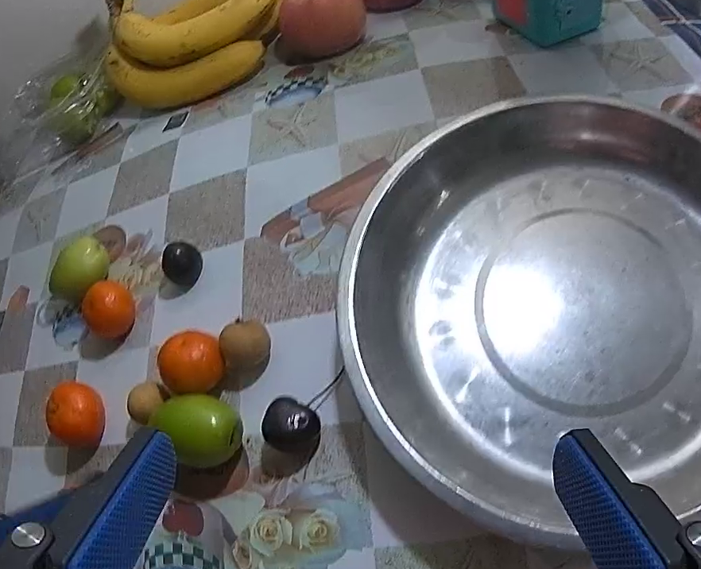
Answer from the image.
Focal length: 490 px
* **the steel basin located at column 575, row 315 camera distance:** 9 inches.
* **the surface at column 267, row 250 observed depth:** 12 inches.
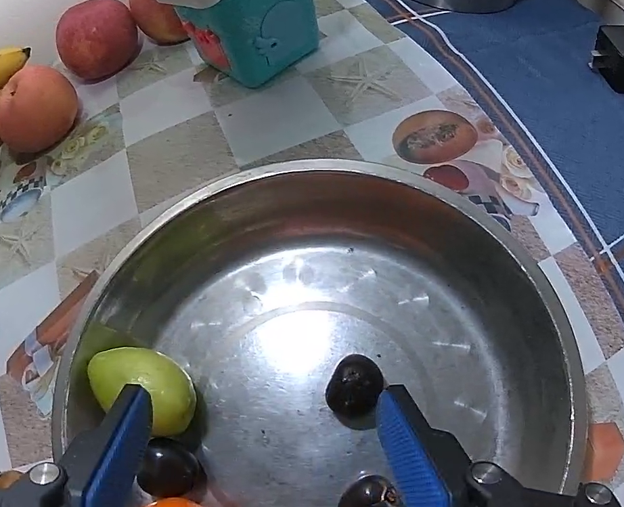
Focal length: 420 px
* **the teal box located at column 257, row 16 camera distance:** 9 inches.
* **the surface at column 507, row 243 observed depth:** 7 inches.
